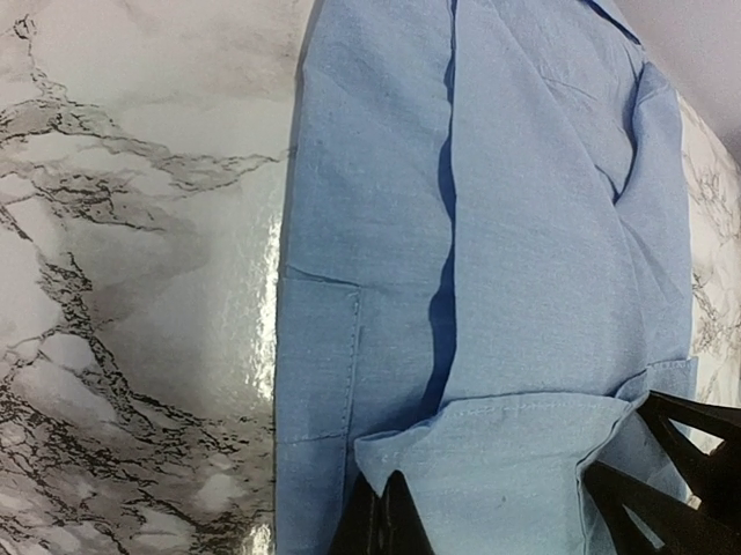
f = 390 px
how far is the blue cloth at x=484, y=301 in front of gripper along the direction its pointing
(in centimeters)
6
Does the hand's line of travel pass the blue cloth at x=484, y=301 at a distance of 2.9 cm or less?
No.
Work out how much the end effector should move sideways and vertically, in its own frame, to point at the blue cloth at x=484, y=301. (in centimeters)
4 right and 3 up
